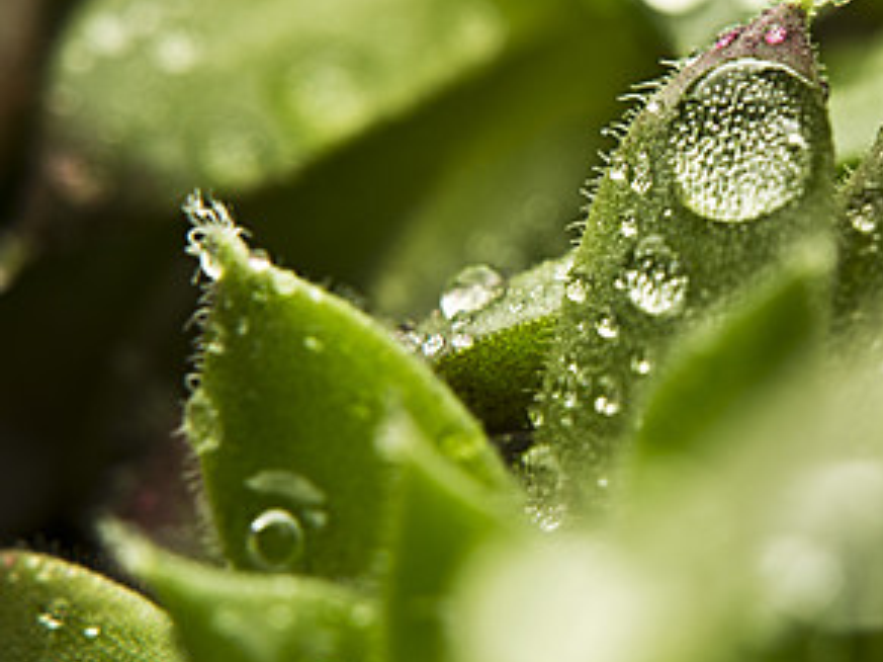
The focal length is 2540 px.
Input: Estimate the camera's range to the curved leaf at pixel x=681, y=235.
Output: about 5.4 cm
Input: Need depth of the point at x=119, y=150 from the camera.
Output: about 7.9 cm
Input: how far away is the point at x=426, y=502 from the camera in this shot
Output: about 4.7 cm
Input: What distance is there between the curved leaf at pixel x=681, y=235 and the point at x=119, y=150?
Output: about 3.1 cm
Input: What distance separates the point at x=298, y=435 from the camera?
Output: about 5.5 cm
